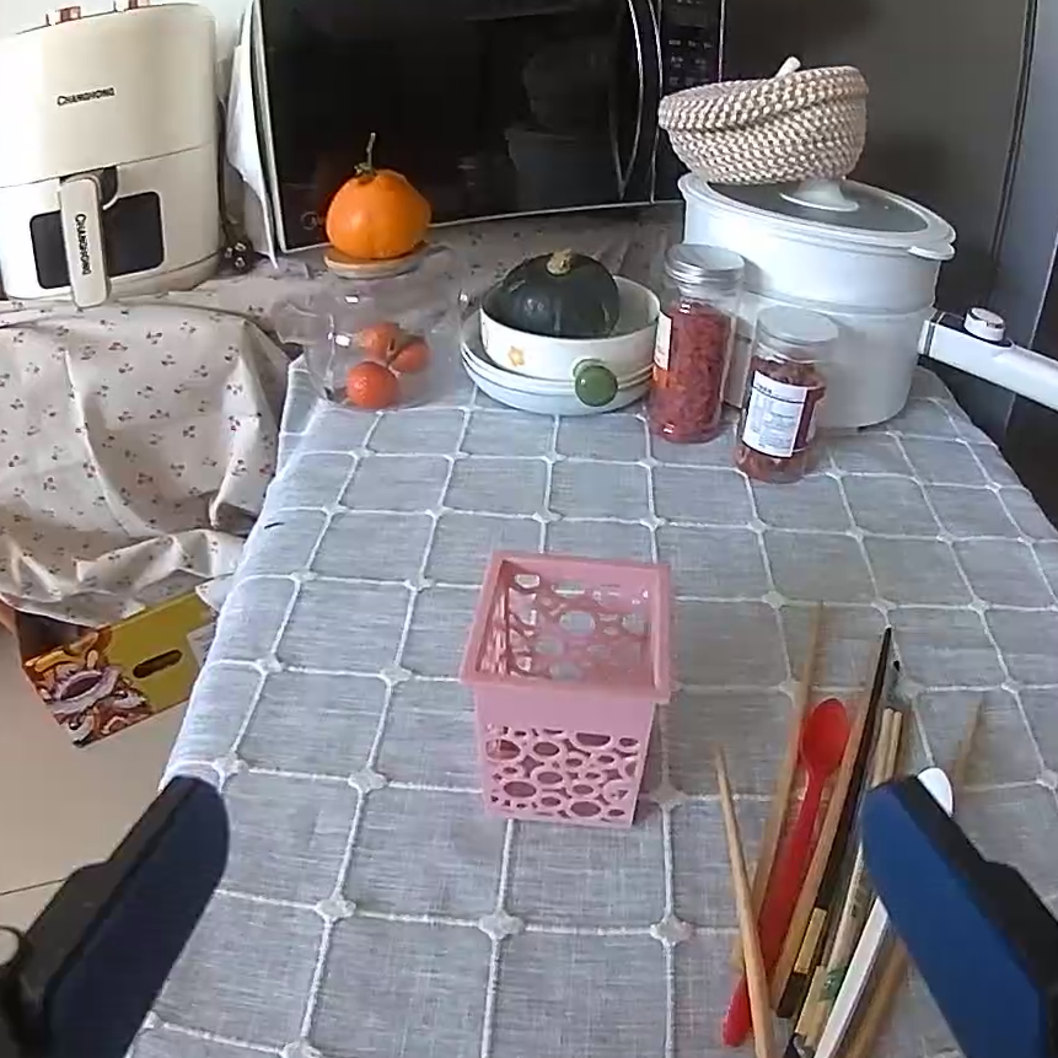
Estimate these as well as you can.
**For my lab report, what is the width of the squash located at 551,294 (meters)? Number only.**
0.095

**Estimate how far the red spoon located at 823,732 lies from the microwave located at 510,84 in the physical scene. Give it in meters. Number only.**
0.585

**How far from the camera would you say the red spoon is (meters)? Number only.**
0.358

